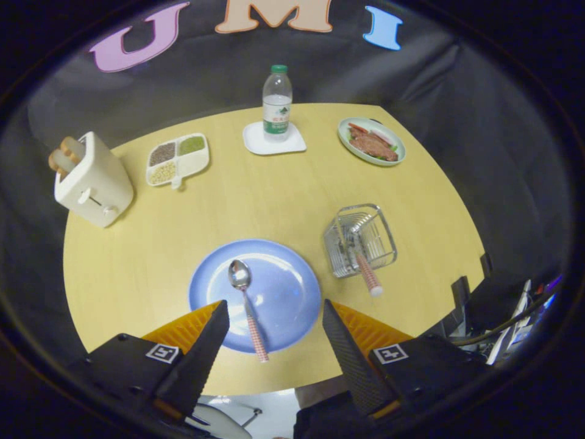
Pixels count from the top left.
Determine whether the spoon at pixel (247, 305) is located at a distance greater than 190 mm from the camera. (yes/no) yes
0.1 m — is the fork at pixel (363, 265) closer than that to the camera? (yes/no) no
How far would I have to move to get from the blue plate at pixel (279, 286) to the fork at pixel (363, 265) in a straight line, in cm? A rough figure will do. ~15 cm
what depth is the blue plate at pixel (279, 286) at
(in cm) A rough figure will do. 30 cm, roughly.
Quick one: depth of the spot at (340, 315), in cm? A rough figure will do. It's about 12 cm away.
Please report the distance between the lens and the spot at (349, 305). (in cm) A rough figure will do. Estimated at 31 cm.
